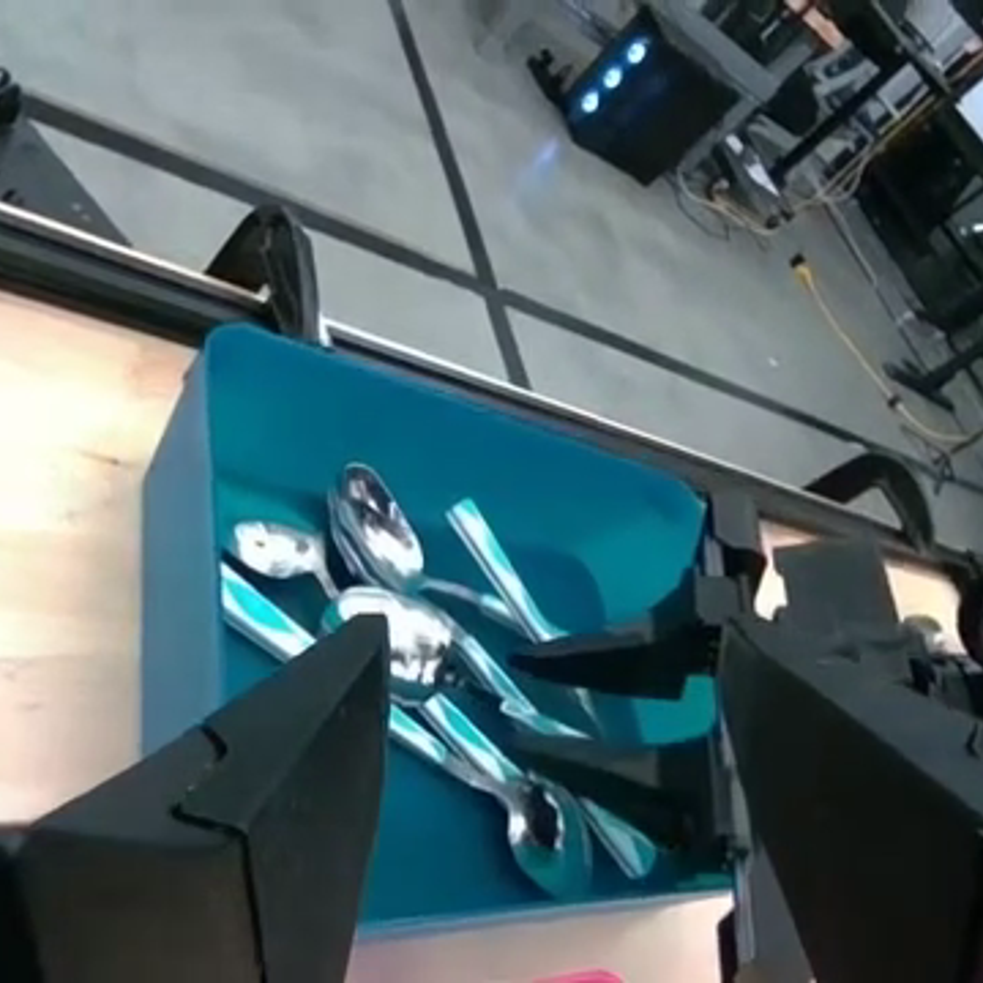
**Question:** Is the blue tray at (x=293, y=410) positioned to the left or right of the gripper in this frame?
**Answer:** left

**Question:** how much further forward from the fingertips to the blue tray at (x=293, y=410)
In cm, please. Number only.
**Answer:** 22.0

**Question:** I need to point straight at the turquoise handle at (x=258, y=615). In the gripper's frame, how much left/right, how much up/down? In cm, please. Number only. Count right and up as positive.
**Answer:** [-8.5, -8.4]

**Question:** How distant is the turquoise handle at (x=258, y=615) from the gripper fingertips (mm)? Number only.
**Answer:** 210

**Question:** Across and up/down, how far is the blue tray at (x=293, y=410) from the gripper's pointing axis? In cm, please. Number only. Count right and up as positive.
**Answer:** [-7.8, -2.5]

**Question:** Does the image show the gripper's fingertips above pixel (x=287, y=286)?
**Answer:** no

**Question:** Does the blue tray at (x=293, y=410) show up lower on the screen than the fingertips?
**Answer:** no

